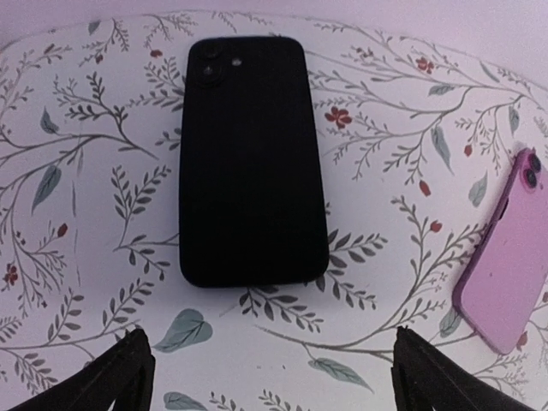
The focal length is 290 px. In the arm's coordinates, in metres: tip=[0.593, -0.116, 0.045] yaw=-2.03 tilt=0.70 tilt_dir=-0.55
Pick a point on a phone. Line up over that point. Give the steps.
Phone: pixel (253, 230)
Spot straight below the gripper: (266, 329)
Gap right in the picture ≈ -0.006 m
Gap up in the picture ≈ 0.048 m
Picture right, in the arm's axes = (cos(yaw), sin(yaw)) = (cos(-2.03), sin(-2.03)) = (-0.443, -0.896)
Picture up, in the arm's axes = (-sin(yaw), cos(yaw)) = (0.896, -0.443)
Move = gap right · picture right + gap up · picture up = -0.006 · (-0.443, -0.896) + 0.048 · (0.896, -0.443) = (0.046, -0.016) m
Target = tip + move = (0.593, -0.116) + (0.046, -0.016) = (0.639, -0.132) m
Distance to move = √(0.046² + (-0.016)²) = 0.049 m
Lined up before moving (within 0.02 m)? 0.049 ≥ 0.02, so no
